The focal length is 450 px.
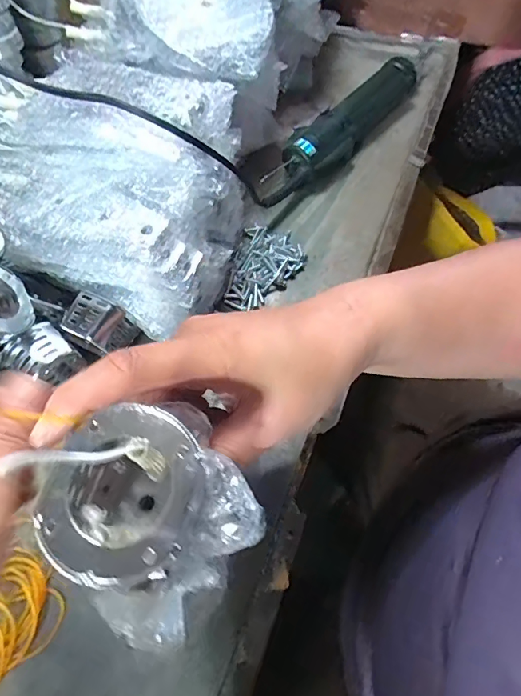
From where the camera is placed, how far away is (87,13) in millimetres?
388

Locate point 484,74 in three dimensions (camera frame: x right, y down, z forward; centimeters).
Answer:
(47.9, -58.3, 96.3)

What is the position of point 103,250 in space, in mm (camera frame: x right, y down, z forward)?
(-110, -68, 315)

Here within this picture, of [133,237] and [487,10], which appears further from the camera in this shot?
[487,10]

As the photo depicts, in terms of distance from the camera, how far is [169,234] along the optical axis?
32.5 centimetres

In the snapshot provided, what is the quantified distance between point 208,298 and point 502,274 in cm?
22.0

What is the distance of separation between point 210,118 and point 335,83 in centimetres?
33.3

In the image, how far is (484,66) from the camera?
0.953 meters

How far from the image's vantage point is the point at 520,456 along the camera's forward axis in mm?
262

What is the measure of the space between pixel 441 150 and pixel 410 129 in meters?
0.463

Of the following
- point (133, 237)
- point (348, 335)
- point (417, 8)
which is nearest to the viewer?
point (348, 335)

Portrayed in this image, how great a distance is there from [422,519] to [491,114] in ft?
2.778

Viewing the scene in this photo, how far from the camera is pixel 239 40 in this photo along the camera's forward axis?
377 mm

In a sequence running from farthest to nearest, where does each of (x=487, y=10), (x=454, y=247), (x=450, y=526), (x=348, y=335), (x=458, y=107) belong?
1. (x=454, y=247)
2. (x=458, y=107)
3. (x=487, y=10)
4. (x=450, y=526)
5. (x=348, y=335)

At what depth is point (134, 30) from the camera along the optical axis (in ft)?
1.229

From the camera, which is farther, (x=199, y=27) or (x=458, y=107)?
(x=458, y=107)

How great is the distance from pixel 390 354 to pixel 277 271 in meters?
0.187

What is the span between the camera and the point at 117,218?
323 mm

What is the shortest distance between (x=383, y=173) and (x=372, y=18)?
286 mm

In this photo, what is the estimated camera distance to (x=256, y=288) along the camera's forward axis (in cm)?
40.7

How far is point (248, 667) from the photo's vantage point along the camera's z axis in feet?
0.923

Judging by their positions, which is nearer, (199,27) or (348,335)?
(348,335)

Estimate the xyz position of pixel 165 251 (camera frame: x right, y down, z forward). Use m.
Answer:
(-0.068, -0.069, 0.323)
